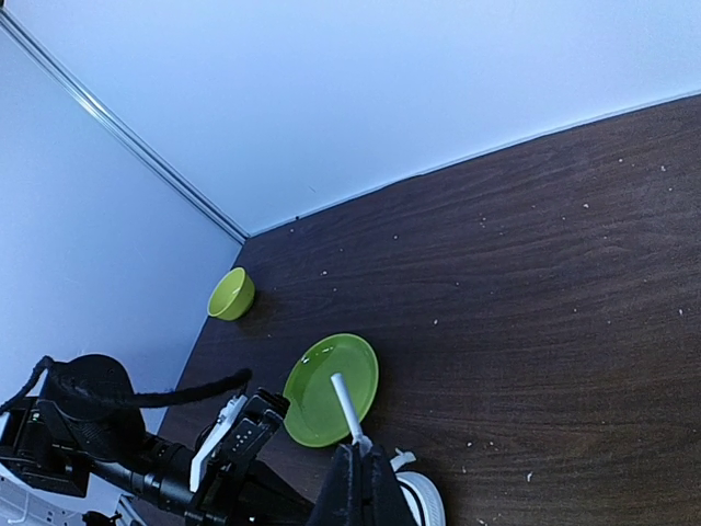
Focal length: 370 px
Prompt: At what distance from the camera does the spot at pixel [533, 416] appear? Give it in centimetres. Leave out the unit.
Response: 28.1

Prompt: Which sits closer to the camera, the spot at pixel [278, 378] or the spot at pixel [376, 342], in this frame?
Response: spot at pixel [376, 342]

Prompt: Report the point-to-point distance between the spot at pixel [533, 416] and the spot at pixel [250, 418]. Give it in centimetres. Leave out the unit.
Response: 23.6

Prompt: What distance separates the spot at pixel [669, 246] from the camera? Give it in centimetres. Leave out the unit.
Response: 27.6

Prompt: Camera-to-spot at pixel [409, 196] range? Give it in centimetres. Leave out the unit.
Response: 60.2

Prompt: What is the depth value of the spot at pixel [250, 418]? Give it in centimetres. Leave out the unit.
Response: 20.7

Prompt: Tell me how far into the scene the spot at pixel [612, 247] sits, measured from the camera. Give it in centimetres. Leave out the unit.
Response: 32.1

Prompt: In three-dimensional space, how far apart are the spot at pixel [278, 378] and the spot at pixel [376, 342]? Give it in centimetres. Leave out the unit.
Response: 17.2

